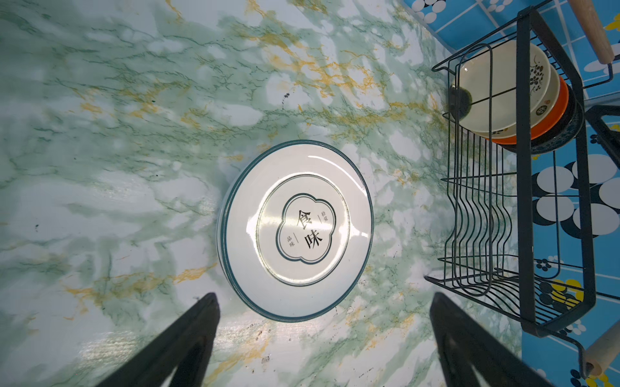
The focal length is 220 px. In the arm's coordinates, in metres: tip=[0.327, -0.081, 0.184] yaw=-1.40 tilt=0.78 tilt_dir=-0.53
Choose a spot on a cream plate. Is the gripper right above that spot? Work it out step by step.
Cream plate: at (295, 219)
Spot straight below the gripper: (244, 250)
Error right in the image ≈ 0.056 m
Error up in the image ≈ 0.026 m
Image right, in the arm's axes = (cos(yaw), sin(yaw)) = (cos(-1.40), sin(-1.40)) = (0.170, -0.985)
Image up, in the arm's axes = (-sin(yaw), cos(yaw)) = (0.985, 0.170)
Move = error right × image right + error up × image up = 0.056 × (0.170, -0.985) + 0.026 × (0.985, 0.170) = (0.035, -0.051) m
Target = tip + move = (0.327, -0.081) + (0.035, -0.051) = (0.362, -0.132) m
Length of the move = √(0.035² + (-0.051)²) = 0.062 m
Lined up (within 0.02 m)? 0.062 ≥ 0.02, so no
